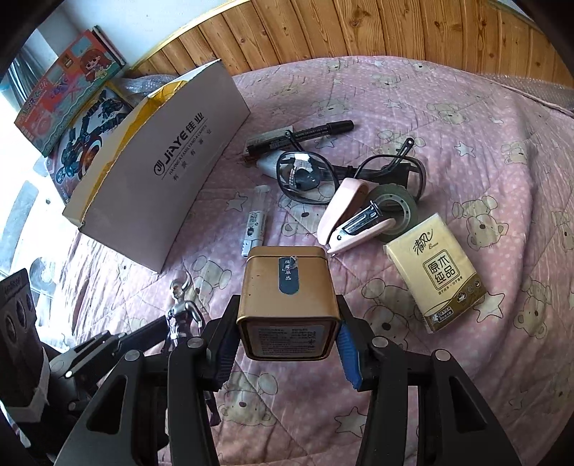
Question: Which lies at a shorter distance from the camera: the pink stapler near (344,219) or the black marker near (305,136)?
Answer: the pink stapler

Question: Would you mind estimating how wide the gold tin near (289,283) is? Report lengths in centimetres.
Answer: 4.3 centimeters

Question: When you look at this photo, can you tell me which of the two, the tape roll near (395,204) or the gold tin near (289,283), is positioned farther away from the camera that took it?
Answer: the tape roll

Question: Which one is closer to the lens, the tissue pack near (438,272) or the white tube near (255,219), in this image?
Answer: the tissue pack

